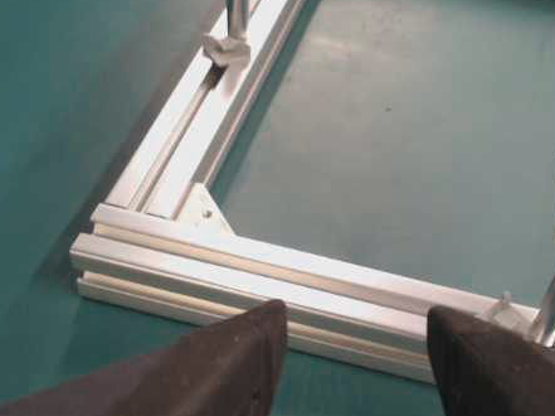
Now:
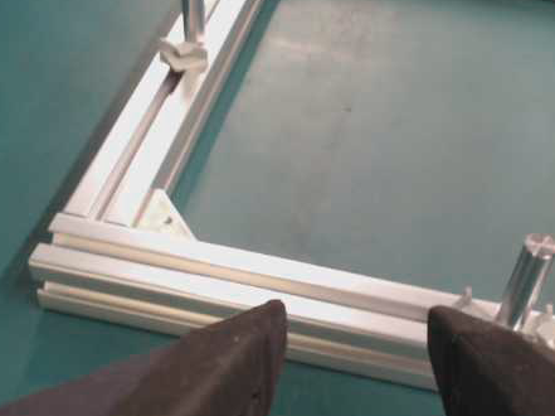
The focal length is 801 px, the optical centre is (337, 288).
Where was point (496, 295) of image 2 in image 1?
[536, 300]
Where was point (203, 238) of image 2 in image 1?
[242, 233]
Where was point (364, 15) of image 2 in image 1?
[405, 16]
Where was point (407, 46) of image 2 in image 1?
[448, 47]
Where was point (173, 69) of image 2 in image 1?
[215, 64]
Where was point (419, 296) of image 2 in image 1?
[458, 299]
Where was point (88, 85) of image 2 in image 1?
[130, 77]
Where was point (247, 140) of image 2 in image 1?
[286, 137]
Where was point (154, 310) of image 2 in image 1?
[191, 303]
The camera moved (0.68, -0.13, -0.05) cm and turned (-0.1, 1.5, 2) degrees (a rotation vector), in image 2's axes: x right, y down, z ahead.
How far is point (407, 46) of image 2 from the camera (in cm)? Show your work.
In image 1: (448, 47)
Lens distortion: small
Corrected for the turn = (448, 47) rotated by (0.1, -1.5, -2) degrees = (418, 43)
Shift in x = 418 − 407 = 11 px
Pixels from centre = 418 − 337 = 81 px
Depth = (focal length × move right − pixels from centre × move ahead) ÷ shift = (801 × 0.68 − 81 × (-0.05)) ÷ 11 = (544.68 − (-4.05)) ÷ 11 = 548.73 ÷ 11 = 49.9 cm
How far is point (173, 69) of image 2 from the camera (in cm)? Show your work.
In image 1: (215, 64)
Lens distortion: small
Corrected for the turn = (215, 64) rotated by (0.1, -1.5, -2) degrees = (186, 66)
Shift in x = 186 − 173 = 13 px
Pixels from centre = 186 − 337 = -151 px
Depth = (focal length × move right − pixels from centre × move ahead) ÷ shift = (801 × 0.68 − (-151) × (-0.05)) ÷ 13 = (544.68 − 7.55) ÷ 13 = 537.13 ÷ 13 = 41.3 cm
